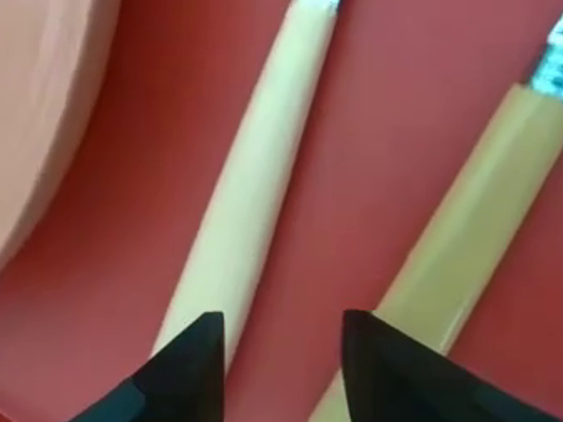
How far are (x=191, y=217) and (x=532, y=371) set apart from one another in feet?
0.28

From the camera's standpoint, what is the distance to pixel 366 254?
12.5 centimetres

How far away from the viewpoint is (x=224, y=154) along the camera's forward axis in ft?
0.44

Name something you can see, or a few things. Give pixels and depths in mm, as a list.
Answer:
- fork handle [258, 172]: 121 mm

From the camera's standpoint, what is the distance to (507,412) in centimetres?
6.6

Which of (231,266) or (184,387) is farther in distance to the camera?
(231,266)

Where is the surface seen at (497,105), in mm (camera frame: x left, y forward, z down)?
(-43, 114, -21)

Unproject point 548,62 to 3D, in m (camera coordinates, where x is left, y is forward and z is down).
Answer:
(-0.048, 0.103, -0.027)

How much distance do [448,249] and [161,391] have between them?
2.53 inches

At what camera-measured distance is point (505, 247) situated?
0.11 m

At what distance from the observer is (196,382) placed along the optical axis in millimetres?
71

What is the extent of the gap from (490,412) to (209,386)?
3.7 centimetres

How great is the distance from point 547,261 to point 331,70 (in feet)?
0.20

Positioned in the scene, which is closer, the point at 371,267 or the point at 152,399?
the point at 152,399

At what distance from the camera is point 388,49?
4.72 inches

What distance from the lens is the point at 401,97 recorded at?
0.12 m

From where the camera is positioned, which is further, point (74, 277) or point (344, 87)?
point (74, 277)

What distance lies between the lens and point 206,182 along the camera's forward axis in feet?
0.45
